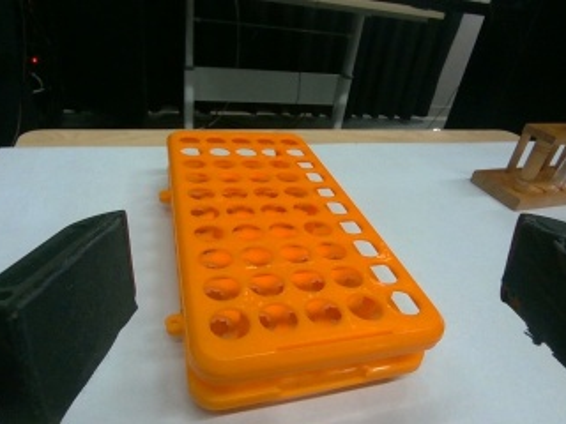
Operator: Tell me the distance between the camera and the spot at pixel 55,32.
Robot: 169.4 centimeters.
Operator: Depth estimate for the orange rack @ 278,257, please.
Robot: 21.7 centimeters.
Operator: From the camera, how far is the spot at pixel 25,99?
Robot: 126.5 centimeters.
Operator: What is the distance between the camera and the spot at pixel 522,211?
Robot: 42.4 centimeters.
